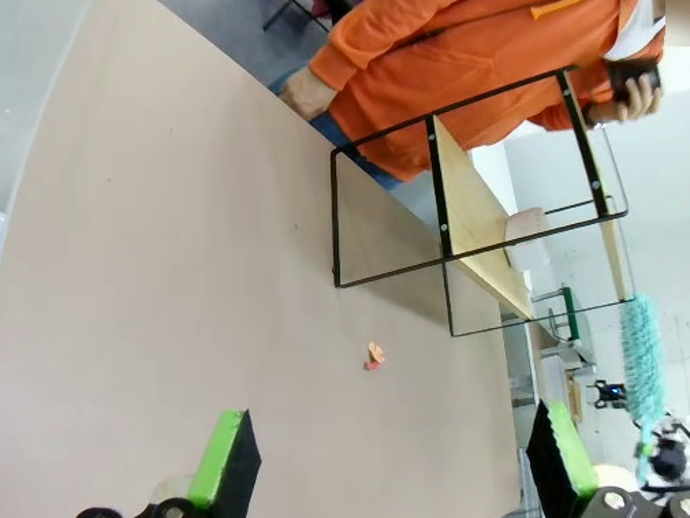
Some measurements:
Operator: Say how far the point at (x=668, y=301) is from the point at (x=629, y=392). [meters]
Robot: 2.892m
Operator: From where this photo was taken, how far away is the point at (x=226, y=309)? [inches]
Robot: 17.5in
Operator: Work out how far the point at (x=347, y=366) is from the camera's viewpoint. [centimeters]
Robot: 59.0cm
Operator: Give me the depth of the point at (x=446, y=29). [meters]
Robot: 0.664m
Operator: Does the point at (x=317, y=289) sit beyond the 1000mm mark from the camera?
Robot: no
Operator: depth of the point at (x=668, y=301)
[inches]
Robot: 121.9in
